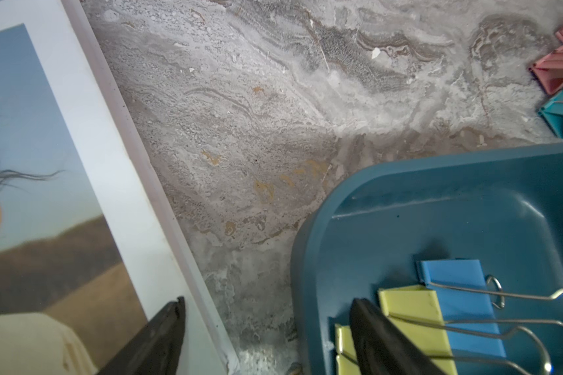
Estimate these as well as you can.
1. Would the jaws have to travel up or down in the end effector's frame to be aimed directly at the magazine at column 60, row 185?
You'd move up.
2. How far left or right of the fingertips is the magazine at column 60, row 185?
Estimate: 92 mm to the left.
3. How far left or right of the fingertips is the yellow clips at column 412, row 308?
Estimate: 86 mm to the right.
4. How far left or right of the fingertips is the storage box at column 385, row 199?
Estimate: 83 mm to the right.
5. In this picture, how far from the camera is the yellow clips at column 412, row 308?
Maybe 133 mm.
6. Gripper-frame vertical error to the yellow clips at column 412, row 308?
Shift 39 mm down.
